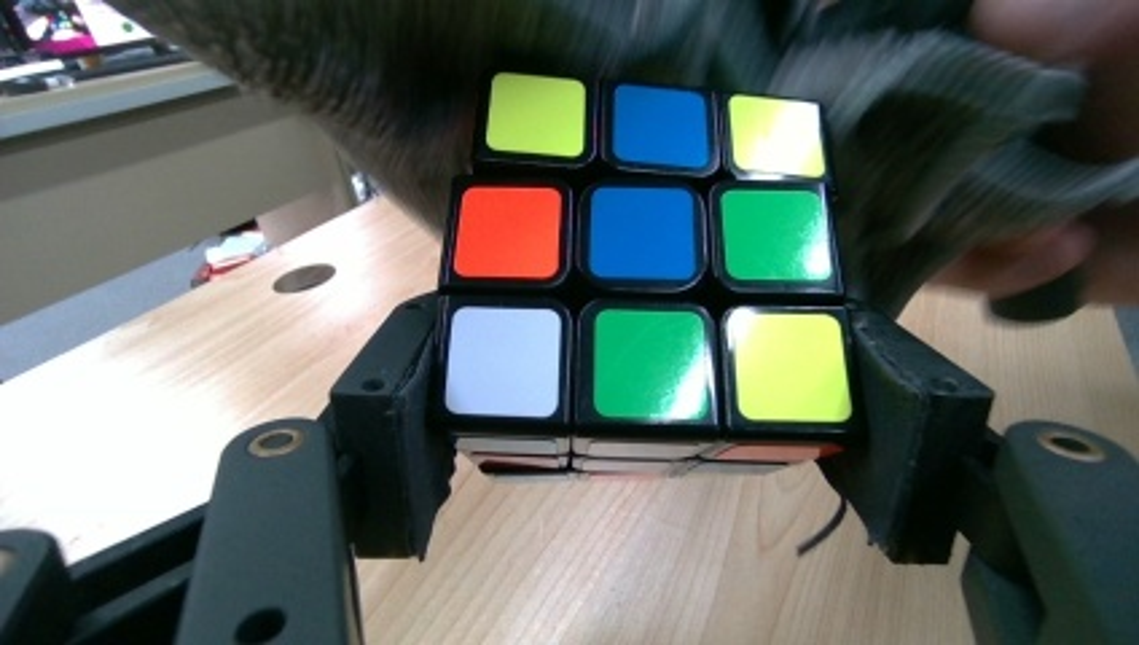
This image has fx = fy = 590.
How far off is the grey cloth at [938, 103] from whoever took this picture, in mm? 120 millimetres
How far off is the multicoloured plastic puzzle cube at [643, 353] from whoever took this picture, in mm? 84 millimetres
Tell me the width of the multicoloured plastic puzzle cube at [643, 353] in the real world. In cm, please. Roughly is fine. 6 centimetres
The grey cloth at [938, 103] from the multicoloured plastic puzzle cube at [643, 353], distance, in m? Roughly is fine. 0.09 metres
